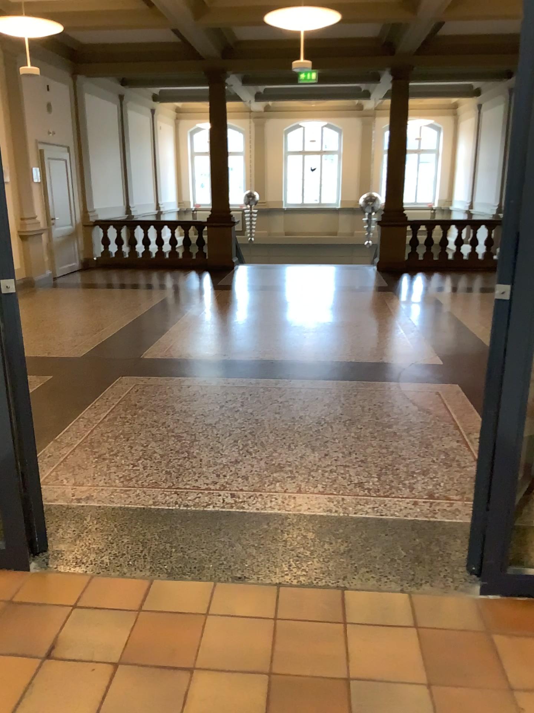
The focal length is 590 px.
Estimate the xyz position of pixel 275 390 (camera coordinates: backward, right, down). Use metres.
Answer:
(-4.51, 0.07, 0.31)

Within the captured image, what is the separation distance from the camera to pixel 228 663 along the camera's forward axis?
1936 mm

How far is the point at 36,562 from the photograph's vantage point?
2432 mm

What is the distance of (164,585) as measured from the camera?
2311 mm

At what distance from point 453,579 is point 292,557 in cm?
65

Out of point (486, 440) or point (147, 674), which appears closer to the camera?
point (147, 674)

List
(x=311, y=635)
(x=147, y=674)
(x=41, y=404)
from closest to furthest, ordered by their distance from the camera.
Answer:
1. (x=147, y=674)
2. (x=311, y=635)
3. (x=41, y=404)

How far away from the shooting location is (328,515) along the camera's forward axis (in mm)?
2811

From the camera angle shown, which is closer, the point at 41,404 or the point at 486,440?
the point at 486,440

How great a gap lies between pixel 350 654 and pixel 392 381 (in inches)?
113

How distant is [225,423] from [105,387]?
1.17 meters

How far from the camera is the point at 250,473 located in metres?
3.23

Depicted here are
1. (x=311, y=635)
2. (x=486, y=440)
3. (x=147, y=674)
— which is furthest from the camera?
(x=486, y=440)

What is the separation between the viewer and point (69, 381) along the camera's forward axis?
15.3 feet

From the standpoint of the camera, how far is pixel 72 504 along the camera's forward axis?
2.90 meters

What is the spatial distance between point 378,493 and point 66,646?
63.9 inches

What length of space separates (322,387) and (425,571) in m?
2.25

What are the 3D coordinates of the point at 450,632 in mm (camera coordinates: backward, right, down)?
(-2064, 646, 990)

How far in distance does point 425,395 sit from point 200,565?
2.45m

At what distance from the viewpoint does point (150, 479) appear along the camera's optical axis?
3.16 m

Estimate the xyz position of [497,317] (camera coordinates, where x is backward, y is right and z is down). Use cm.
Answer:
(-209, 82, -11)

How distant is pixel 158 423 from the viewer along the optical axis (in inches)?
153

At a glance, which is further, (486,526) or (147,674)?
(486,526)
